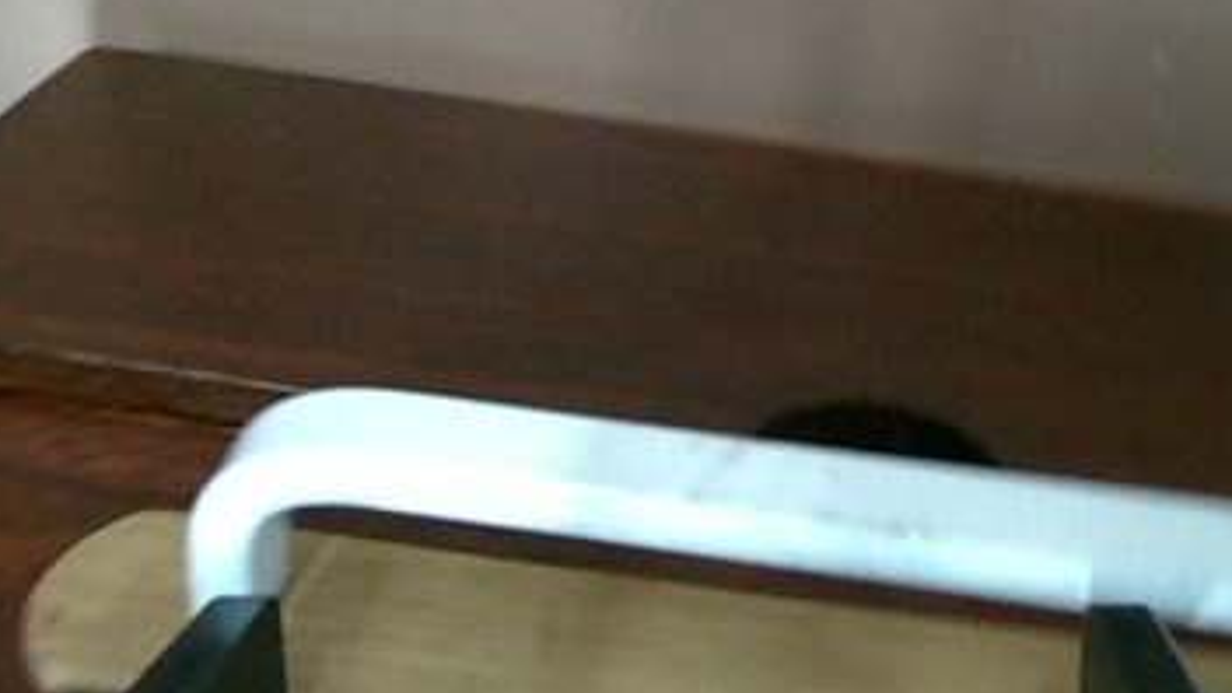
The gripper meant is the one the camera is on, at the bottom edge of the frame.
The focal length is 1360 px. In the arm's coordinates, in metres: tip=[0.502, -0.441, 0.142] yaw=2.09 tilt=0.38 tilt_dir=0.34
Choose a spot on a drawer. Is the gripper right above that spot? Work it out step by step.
Drawer: at (582, 666)
Going straight down, the gripper lands at: (681, 674)
Offset right in the picture ≈ -0.011 m
Offset up in the picture ≈ 0.004 m
Picture right, in the arm's axes = (cos(yaw), sin(yaw)) = (cos(2.09), sin(2.09)) = (-0.496, 0.868)
Picture up, in the arm's axes = (-sin(yaw), cos(yaw)) = (-0.868, -0.496)
Move = offset right × picture right + offset up × picture up = -0.011 × (-0.496, 0.868) + 0.004 × (-0.868, -0.496) = (0.002, -0.012) m
New position = tip + move = (0.502, -0.441) + (0.002, -0.012) = (0.504, -0.453) m
Length of the move = √(0.002² + (-0.012)²) = 0.012 m
Lined up (within 0.02 m)? 0.012 < 0.02, so yes
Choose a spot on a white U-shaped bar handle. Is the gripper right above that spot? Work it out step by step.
White U-shaped bar handle: at (897, 516)
Going straight down, the gripper lands at: (681, 674)
Offset right in the picture ≈ 0.025 m
Offset up in the picture ≈ 0.030 m
Picture right, in the arm's axes = (cos(yaw), sin(yaw)) = (cos(2.09), sin(2.09)) = (-0.496, 0.868)
Picture up, in the arm's axes = (-sin(yaw), cos(yaw)) = (-0.868, -0.496)
Move = offset right × picture right + offset up × picture up = 0.025 × (-0.496, 0.868) + 0.030 × (-0.868, -0.496) = (-0.038, 0.007) m
New position = tip + move = (0.502, -0.441) + (-0.038, 0.007) = (0.464, -0.434) m
Length of the move = √((-0.038)² + 0.007²) = 0.039 m
Lined up (within 0.02 m)? 0.039 ≥ 0.02, so no
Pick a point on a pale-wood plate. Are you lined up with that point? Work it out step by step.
Pale-wood plate: at (792, 691)
Going straight down, the gripper lands at: (681, 674)
Offset right in the picture ≈ 0.014 m
Offset up in the picture ≈ 0.000 m
Picture right, in the arm's axes = (cos(yaw), sin(yaw)) = (cos(2.09), sin(2.09)) = (-0.496, 0.868)
Picture up, in the arm's axes = (-sin(yaw), cos(yaw)) = (-0.868, -0.496)
Move = offset right × picture right + offset up × picture up = 0.014 × (-0.496, 0.868) + 0.000 × (-0.868, -0.496) = (-0.007, 0.012) m
New position = tip + move = (0.502, -0.441) + (-0.007, 0.012) = (0.495, -0.429) m
Length of the move = √((-0.007)² + 0.012²) = 0.014 m
Lined up (within 0.02 m)? 0.014 < 0.02, so yes
